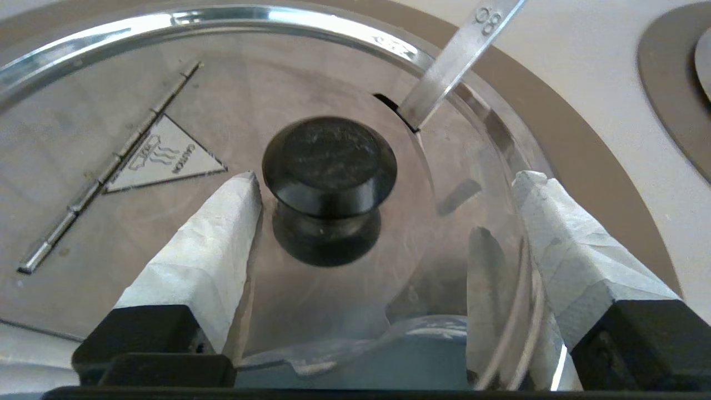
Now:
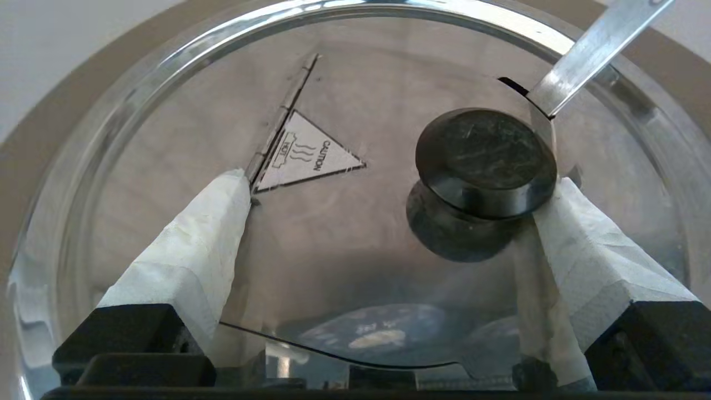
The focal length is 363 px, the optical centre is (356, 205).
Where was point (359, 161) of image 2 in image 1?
[221, 165]
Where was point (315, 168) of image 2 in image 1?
[174, 170]
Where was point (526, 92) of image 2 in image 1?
[396, 107]
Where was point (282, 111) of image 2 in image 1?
[150, 115]
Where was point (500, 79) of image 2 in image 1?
[375, 95]
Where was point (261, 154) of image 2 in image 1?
[118, 156]
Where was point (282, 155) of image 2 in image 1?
[142, 157]
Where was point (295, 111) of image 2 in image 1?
[165, 115]
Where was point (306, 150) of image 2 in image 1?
[168, 153]
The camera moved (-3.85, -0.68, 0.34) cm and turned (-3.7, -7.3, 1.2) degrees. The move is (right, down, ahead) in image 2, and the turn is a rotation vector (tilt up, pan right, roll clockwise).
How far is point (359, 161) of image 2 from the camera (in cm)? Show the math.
In image 1: (221, 165)
Lens distortion: small
Without the rotation = (221, 165) rotated by (3.7, 7.3, -1.2) degrees = (270, 145)
Parallax in x = 270 − 359 = -89 px
Pixels from centre = 270 − 356 = -86 px
Depth = (focal length × move right − pixels from centre × move ahead) / parallax = (363 × (-3.85) − (-86) × 0.34) / (-89) = (-1397.55 − (-29.24)) / (-89) = -1368.31 / (-89) = 15.4 cm
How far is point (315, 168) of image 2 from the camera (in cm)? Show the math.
In image 1: (174, 170)
Lens distortion: small
Without the rotation = (174, 170) rotated by (3.7, 7.3, -1.2) degrees = (227, 152)
Parallax in x = 227 − 315 = -88 px
Pixels from centre = 227 − 356 = -129 px
Depth = (focal length × move right − pixels from centre × move ahead) / parallax = (363 × (-3.85) − (-129) × 0.34) / (-88) = (-1397.55 − (-43.86)) / (-88) = -1353.69 / (-88) = 15.4 cm
